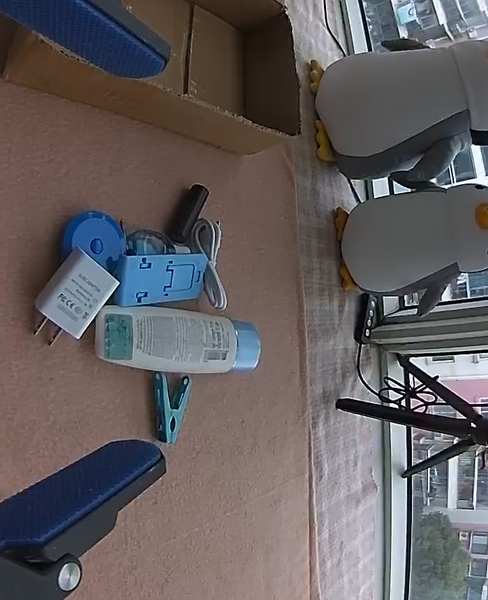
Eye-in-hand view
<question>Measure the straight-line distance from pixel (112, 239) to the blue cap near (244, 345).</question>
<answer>0.137 m</answer>
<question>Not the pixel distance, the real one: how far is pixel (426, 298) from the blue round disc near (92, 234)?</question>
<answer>0.378 m</answer>
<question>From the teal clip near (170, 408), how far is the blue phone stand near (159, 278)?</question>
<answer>0.097 m</answer>
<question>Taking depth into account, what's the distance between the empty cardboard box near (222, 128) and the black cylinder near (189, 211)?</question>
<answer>0.075 m</answer>
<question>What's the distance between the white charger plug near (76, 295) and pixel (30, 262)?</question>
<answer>0.043 m</answer>
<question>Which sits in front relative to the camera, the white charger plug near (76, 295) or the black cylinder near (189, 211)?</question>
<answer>The white charger plug</answer>
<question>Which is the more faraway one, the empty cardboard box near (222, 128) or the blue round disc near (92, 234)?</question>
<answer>The empty cardboard box</answer>
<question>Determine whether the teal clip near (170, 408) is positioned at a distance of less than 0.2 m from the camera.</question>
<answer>Nope</answer>
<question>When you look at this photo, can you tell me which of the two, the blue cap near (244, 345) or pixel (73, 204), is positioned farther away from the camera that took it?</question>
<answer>The blue cap near (244, 345)</answer>
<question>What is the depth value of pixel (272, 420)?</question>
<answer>0.415 m</answer>
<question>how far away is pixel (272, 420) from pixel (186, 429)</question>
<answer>0.104 m</answer>
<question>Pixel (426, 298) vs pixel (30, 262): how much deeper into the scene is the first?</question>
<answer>0.220 m</answer>
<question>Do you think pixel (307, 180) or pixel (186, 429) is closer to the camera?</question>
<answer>Pixel (186, 429)</answer>
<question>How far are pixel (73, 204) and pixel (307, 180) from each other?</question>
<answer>0.302 m</answer>
